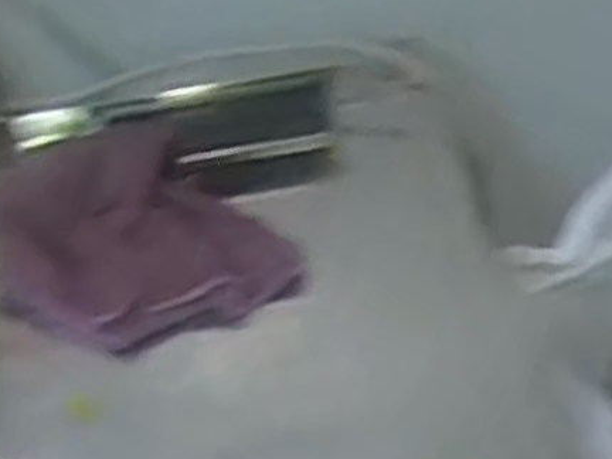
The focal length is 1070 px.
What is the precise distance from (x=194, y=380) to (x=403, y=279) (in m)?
0.138

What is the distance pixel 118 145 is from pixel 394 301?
19.6cm

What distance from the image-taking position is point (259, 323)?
2.111 ft

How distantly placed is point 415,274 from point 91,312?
197 millimetres

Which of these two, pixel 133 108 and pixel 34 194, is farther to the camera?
pixel 133 108

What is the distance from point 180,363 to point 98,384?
50 millimetres

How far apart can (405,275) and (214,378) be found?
0.130 m

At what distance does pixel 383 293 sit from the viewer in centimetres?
64.2

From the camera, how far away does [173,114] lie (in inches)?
30.82

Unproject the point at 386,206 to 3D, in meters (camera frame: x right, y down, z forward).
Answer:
(0.051, -0.015, 0.685)

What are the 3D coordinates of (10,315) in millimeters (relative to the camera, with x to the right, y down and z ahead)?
(-179, 52, 659)

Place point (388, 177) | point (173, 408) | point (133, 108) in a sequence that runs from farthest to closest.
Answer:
point (133, 108) → point (388, 177) → point (173, 408)

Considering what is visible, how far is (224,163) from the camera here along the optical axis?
742mm

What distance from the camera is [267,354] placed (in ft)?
2.101

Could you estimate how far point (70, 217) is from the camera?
2.163 feet

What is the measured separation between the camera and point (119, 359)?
643 millimetres

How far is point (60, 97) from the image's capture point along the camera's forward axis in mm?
795

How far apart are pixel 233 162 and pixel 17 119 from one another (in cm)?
17.5

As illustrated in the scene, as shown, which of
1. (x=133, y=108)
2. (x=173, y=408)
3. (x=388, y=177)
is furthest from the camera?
(x=133, y=108)

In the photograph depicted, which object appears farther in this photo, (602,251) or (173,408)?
(602,251)

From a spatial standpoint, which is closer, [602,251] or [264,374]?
[264,374]

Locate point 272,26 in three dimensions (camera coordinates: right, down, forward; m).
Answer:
(-0.031, -0.193, 1.029)

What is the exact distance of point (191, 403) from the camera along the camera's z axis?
2.078 feet
